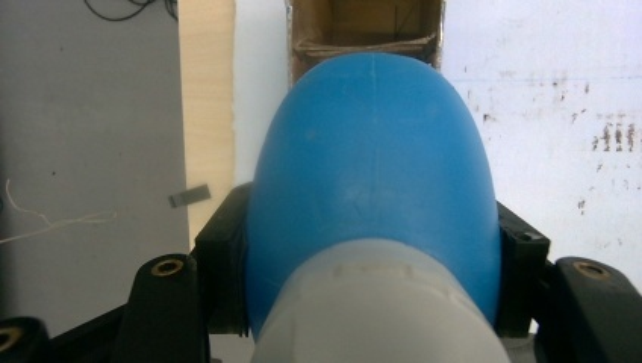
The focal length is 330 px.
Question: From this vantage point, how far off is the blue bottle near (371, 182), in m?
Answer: That's 0.07 m.

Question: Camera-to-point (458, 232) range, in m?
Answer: It's roughly 0.07 m from the lens.

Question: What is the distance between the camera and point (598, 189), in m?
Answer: It's 0.36 m away.

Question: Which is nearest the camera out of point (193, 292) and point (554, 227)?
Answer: That would be point (193, 292).

